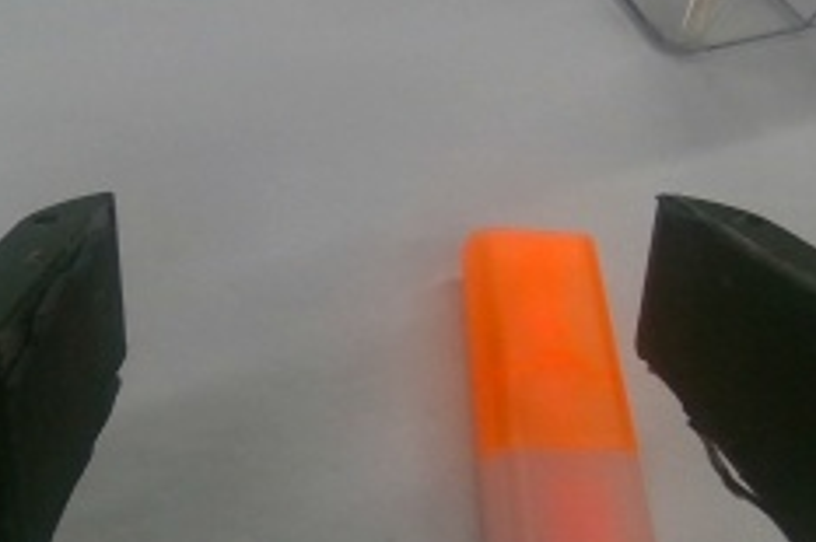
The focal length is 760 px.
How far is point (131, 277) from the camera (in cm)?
14.3
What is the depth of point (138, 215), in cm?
15.0
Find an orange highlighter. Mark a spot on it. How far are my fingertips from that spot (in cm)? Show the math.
Where the fingertips would meet: pixel (372, 244), depth ≈ 11.2 cm
Orange highlighter: pixel (565, 515), depth ≈ 11.2 cm
Forward = object depth − fingertip depth = 11.2 − 11.2 = 0.0 cm
Right of the fingertips ≈ 2.9 cm
Down from the fingertips ≈ 4.0 cm
Total distance = √(forward² + right² + down²) = √(0.0² + 2.9² + 4.0²) = 4.9 cm
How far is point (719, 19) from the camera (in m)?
0.178
